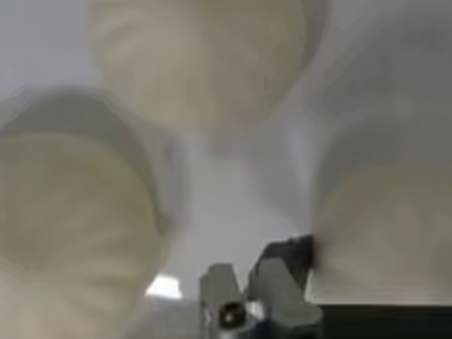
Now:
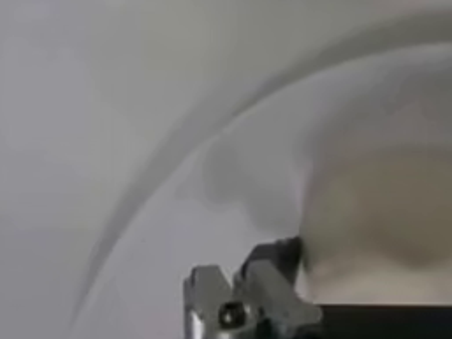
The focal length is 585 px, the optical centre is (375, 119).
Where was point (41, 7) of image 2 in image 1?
out of view
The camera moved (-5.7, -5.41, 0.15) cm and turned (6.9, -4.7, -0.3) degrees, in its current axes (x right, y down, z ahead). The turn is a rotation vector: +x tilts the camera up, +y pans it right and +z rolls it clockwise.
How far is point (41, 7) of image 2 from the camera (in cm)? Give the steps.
Same point in image 1: out of view, so can't triangulate
Depth ≈ 25.1 cm
